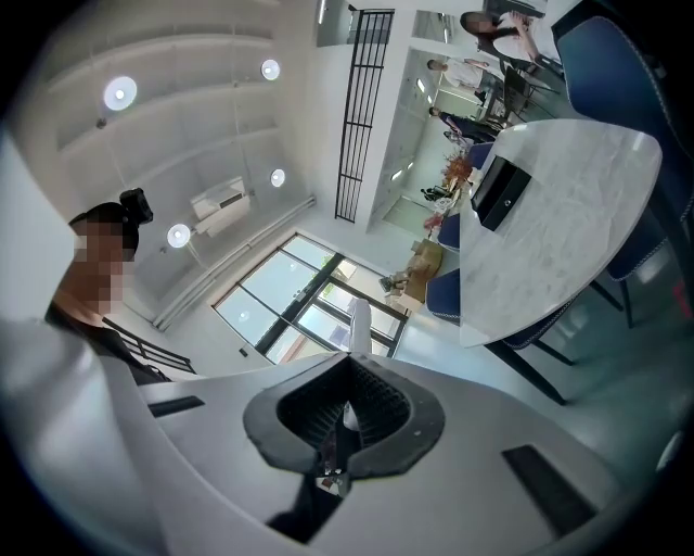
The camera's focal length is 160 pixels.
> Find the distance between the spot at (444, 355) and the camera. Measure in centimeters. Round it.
228 centimeters
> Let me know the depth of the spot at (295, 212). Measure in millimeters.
4988 millimeters
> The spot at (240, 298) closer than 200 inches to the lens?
yep
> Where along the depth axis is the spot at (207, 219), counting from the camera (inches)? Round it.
115 inches
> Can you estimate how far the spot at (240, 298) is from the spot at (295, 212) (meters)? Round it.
3.09 meters
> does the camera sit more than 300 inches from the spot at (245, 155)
nope
